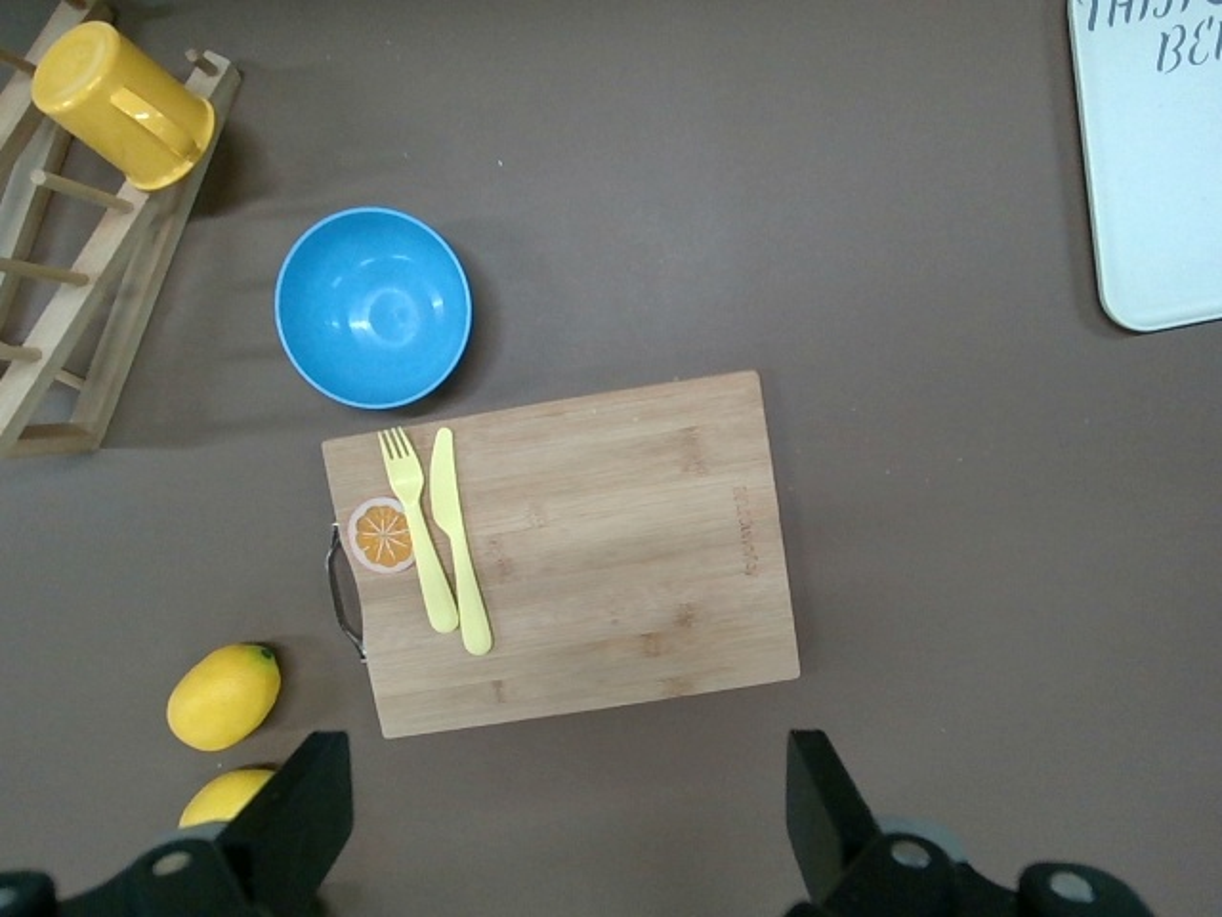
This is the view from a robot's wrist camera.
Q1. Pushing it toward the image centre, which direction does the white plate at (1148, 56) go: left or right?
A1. left

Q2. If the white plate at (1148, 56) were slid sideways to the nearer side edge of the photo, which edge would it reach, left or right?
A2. right

